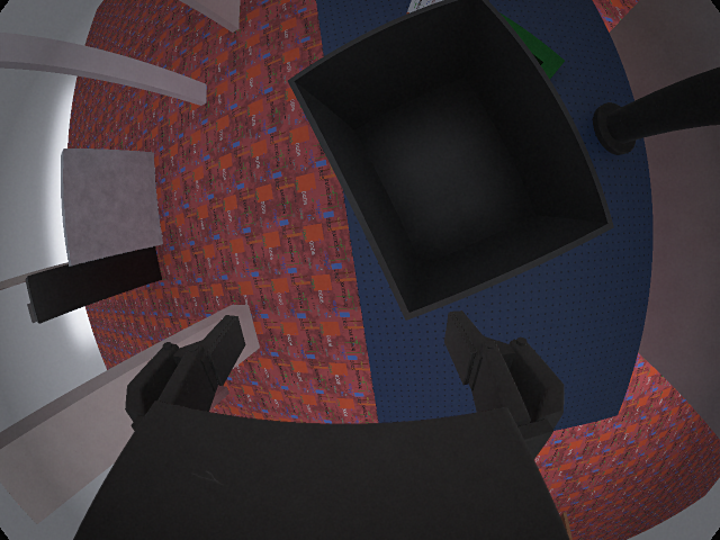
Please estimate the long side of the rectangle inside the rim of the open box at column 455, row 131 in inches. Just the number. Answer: 9.6
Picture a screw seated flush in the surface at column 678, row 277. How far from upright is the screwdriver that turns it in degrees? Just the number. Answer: 90
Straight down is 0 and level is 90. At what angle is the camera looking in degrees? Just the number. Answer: 20
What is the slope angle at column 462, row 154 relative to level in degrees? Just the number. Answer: 0
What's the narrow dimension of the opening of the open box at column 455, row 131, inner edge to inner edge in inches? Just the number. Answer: 7.9
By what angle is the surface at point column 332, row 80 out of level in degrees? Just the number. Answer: 90
